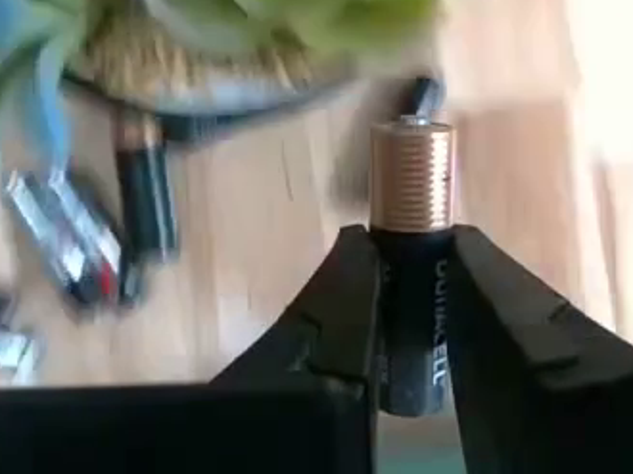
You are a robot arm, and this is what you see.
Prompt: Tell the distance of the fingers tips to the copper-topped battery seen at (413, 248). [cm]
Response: about 1.5cm

